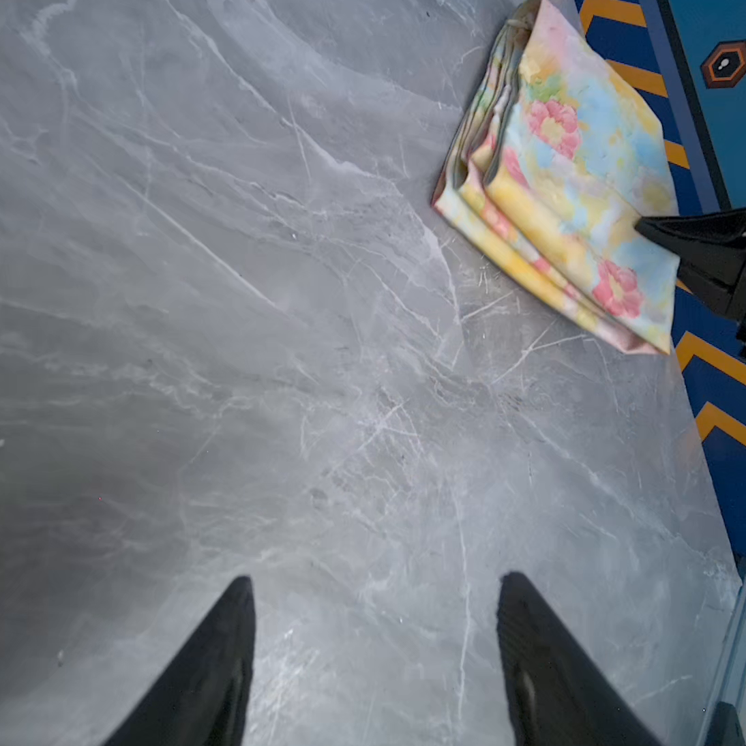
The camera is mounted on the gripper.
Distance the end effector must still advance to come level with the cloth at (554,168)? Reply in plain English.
The axial distance from the jaws to the cloth at (554,168) is 254mm.
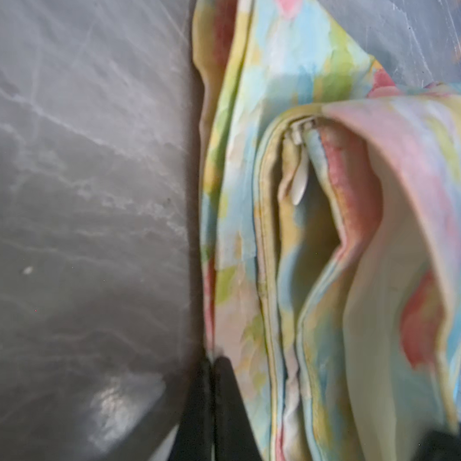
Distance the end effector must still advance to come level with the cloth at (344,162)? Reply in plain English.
The axial distance from the jaws to the cloth at (344,162) is 26mm.
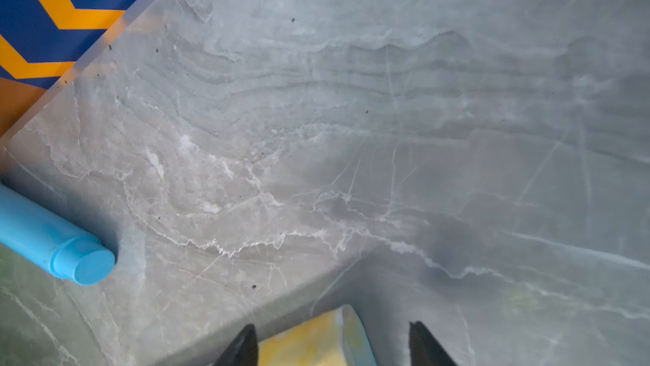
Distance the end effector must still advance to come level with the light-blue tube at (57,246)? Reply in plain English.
The axial distance from the jaws to the light-blue tube at (57,246) is 80mm.
